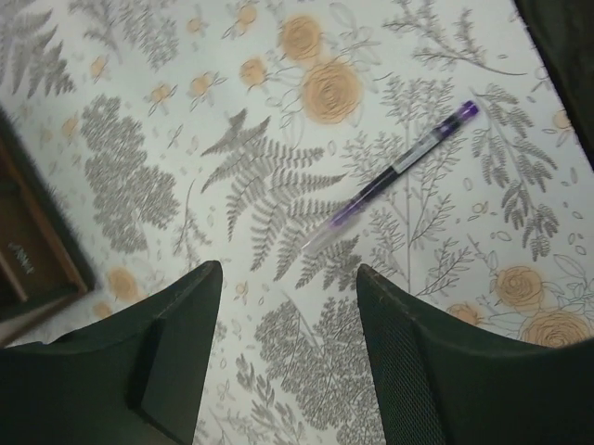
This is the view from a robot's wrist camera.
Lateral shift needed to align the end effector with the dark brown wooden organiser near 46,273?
Left by 7.9 in
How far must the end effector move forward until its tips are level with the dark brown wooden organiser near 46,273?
Roughly 3.1 in
